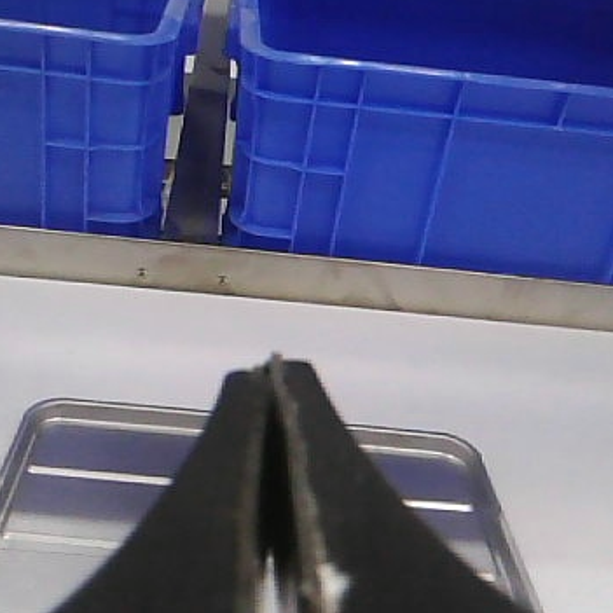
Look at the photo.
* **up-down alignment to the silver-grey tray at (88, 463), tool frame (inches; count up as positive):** -7.9
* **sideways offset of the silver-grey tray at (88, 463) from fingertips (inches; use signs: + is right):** -3.4
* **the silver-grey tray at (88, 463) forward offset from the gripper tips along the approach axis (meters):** 0.250
